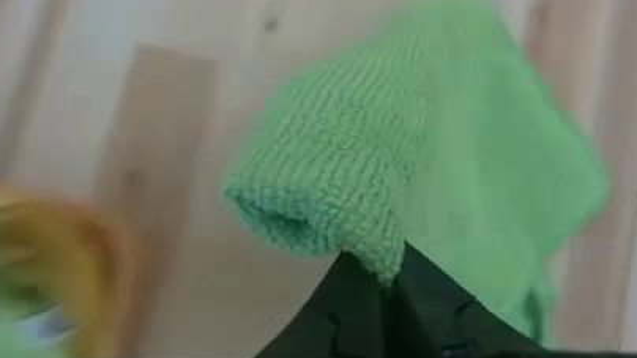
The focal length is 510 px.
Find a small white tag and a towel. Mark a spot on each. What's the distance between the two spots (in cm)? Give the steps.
Small white tag: pixel (48, 327), depth ~ 19.1 cm
Towel: pixel (363, 174), depth ~ 9.8 cm
Offset in the image plane ~ 12.4 cm
Depth offset = 19.1 - 9.8 = 9.3 cm
Distance = sqrt(offset in the image plane**2 + depth offset**2) = sqrt(12.4**2 + 9.3**2) = 15.5 cm
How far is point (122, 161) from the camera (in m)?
0.221
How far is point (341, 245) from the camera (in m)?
0.094
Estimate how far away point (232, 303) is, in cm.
22.2
